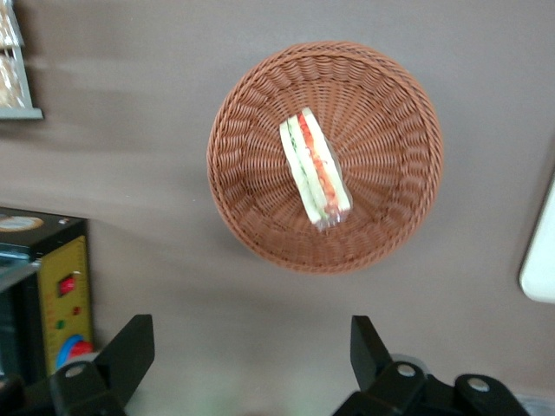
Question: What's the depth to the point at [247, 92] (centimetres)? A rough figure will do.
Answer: 41

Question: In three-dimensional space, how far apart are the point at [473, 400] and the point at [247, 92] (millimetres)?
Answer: 385

